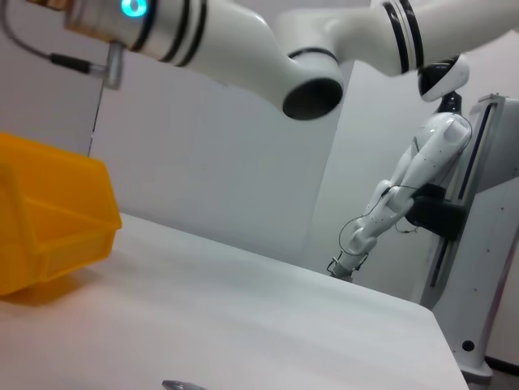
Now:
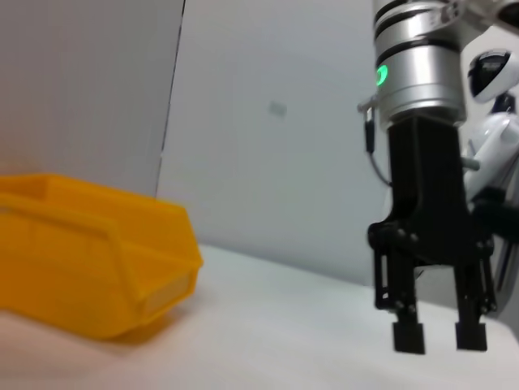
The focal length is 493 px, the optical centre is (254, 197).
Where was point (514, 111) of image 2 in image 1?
[459, 111]
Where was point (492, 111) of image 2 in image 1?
[438, 110]
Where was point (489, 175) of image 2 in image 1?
[430, 172]
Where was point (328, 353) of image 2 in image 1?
[246, 324]
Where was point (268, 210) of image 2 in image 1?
[205, 184]
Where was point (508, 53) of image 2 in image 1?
[457, 54]
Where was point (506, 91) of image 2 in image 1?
[453, 91]
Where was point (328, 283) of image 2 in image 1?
[259, 260]
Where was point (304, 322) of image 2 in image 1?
[228, 293]
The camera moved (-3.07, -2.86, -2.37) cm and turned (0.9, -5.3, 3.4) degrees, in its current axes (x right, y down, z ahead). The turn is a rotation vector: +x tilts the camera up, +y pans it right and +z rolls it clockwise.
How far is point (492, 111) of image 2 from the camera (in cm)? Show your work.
In image 1: (438, 110)
Lens distortion: small
Corrected for the turn = (438, 110) rotated by (-0.9, 5.3, -3.4) degrees = (486, 102)
Disparity in y = 102 - 111 = -9 px, too small to triangulate
Depth ≈ 190.6 cm
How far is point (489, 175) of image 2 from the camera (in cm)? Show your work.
In image 1: (430, 172)
Lens distortion: small
Corrected for the turn = (430, 172) rotated by (-0.9, 5.3, -3.4) degrees = (481, 167)
Disparity in x = 481 - 489 = -8 px, too small to triangulate
Depth ≈ 177.9 cm
